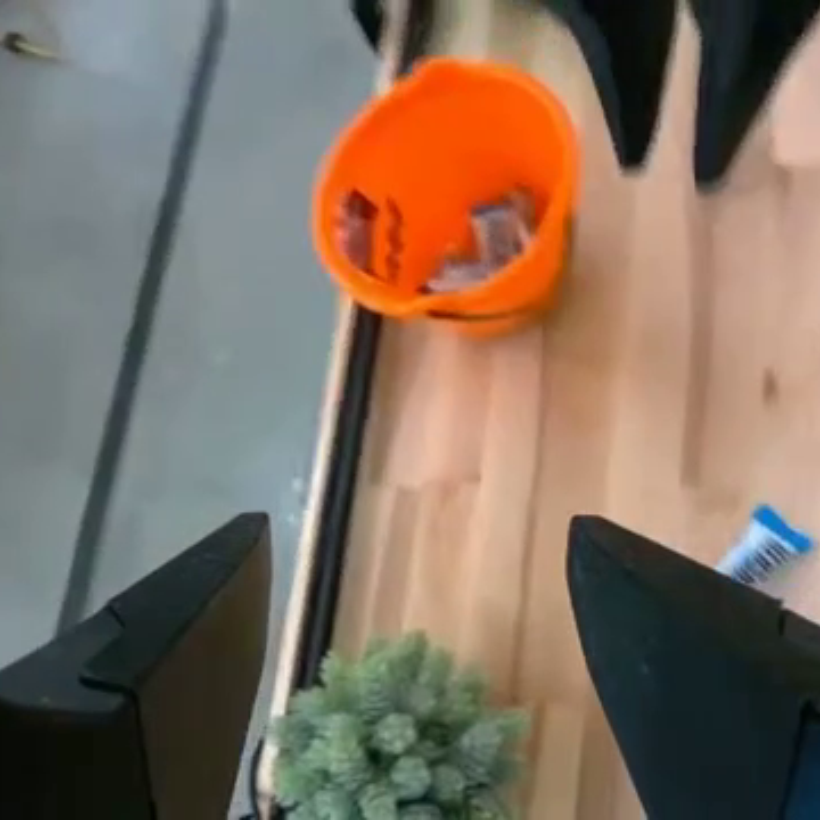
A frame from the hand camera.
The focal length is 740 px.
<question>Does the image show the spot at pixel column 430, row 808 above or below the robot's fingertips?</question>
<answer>below</answer>
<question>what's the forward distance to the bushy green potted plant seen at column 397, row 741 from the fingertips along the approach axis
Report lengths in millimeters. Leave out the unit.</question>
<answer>202</answer>
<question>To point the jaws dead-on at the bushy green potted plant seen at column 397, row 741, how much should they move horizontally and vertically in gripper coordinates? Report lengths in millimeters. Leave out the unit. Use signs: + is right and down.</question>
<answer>11, 230</answer>
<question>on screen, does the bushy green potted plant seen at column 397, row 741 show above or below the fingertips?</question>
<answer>below</answer>
